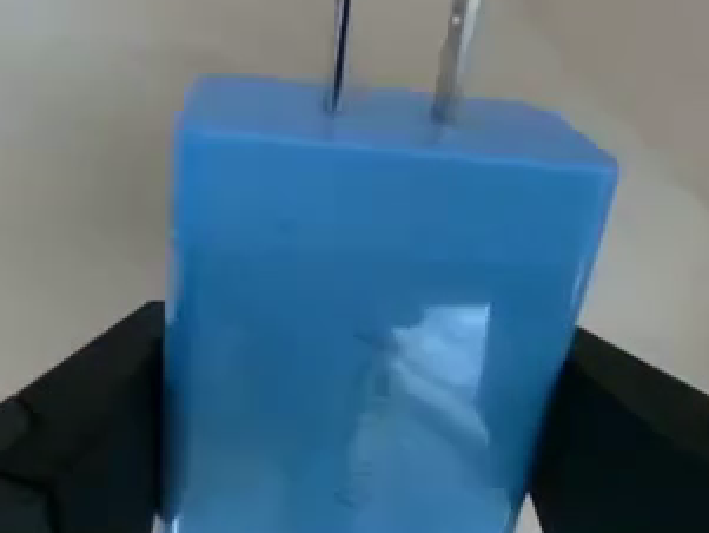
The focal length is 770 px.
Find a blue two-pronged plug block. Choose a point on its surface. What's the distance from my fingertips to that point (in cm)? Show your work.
Where the fingertips would meet: pixel (336, 337), depth ≈ 11.0 cm
Blue two-pronged plug block: pixel (375, 319), depth ≈ 8.0 cm
Forward = object depth - fingertip depth = 8.0 - 11.0 = -3.0 cm
Right of the fingertips ≈ 0.1 cm
Down from the fingertips ≈ -0.7 cm
Distance = √(forward² + right² + down²) = √((-3.0)² + 0.1² + (-0.7)²) = 3.1 cm
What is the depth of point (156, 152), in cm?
12.9
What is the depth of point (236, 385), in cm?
8.2
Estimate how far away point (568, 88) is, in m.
0.129
